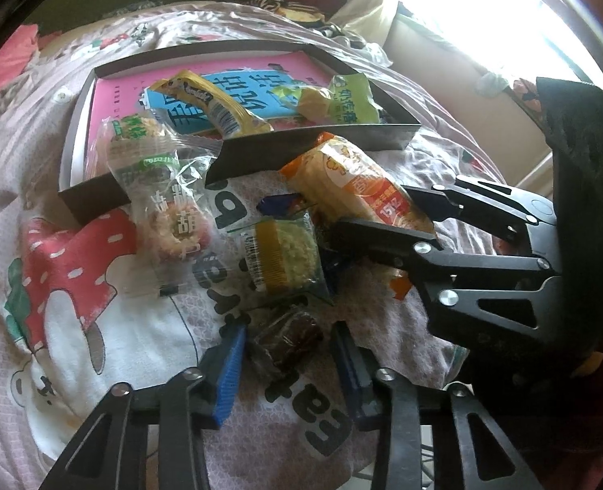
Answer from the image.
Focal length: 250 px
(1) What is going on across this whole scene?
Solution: Several individually wrapped snacks lie on a wrinkled, printed cloth and in an open shallow box with a pink and blue inside. Black gripper jaws reach in from the bottom, on either side of a dark wrapped item, and another black gripper on the right is at an orange packet. Bright light comes in at the top right.
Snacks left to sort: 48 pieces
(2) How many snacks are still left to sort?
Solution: There are 48 pieces left to sort.
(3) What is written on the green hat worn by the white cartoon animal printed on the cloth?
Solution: The cartoon animal's hat is red with white spots, not green, and no writing can be seen on it.
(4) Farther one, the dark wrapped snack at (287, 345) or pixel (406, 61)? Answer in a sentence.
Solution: Between the dark wrapped snack at (287, 345) and pixel (406, 61), the more distant from the lens is pixel (406, 61).
